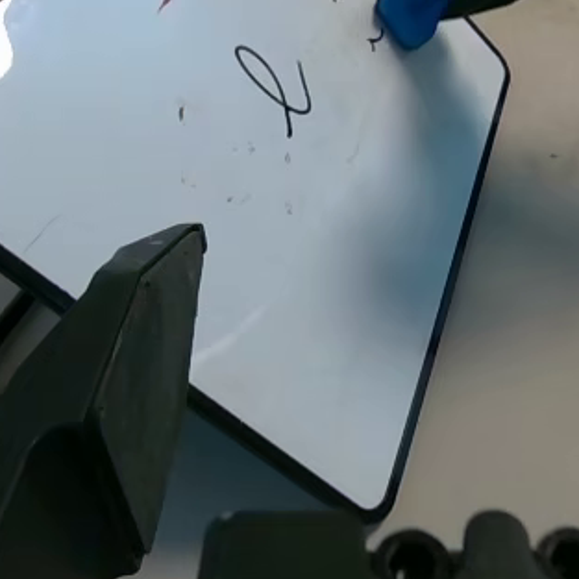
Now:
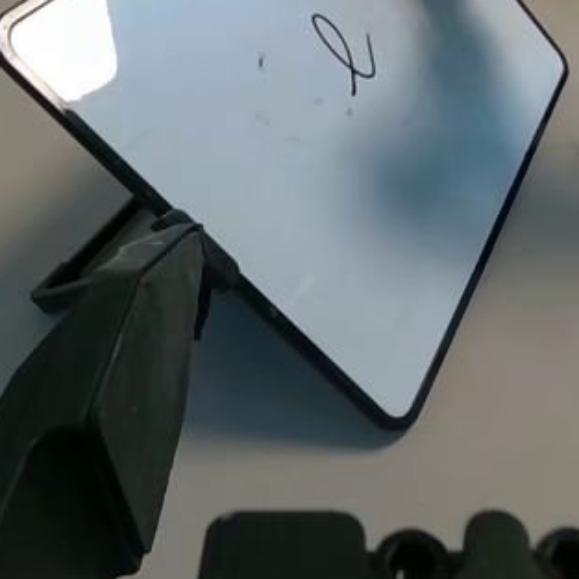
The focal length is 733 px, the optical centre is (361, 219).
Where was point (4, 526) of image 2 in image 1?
on the gripper
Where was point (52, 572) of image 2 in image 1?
on the gripper
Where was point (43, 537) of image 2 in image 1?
on the gripper
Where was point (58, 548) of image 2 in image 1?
on the gripper
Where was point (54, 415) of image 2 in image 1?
on the gripper
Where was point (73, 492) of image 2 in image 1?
on the gripper
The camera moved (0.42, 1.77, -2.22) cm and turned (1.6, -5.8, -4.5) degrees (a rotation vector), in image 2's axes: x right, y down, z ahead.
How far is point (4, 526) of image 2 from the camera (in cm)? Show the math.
In image 1: it moves with the camera, so can't triangulate
Depth: about 6.8 cm
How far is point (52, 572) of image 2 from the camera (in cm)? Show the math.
In image 1: it moves with the camera, so can't triangulate
Depth: about 7.5 cm
